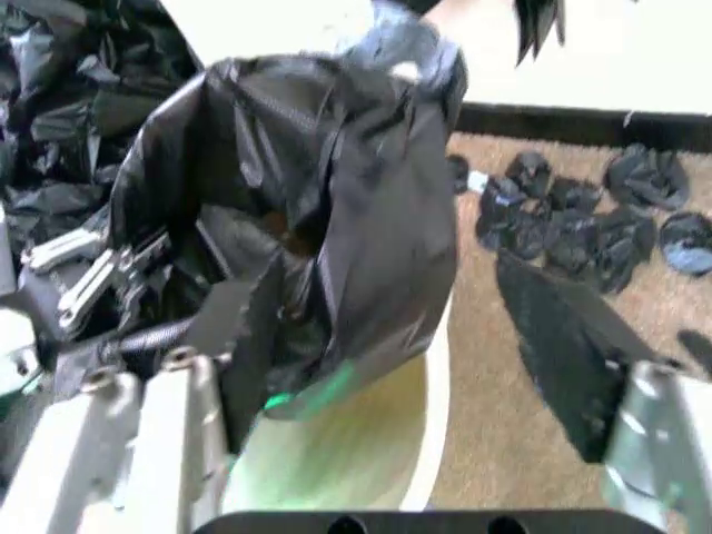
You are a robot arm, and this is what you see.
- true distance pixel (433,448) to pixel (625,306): 40 cm
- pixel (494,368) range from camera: 48 cm
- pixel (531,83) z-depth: 51 cm
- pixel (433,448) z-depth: 19 cm
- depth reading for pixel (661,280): 44 cm
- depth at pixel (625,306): 45 cm
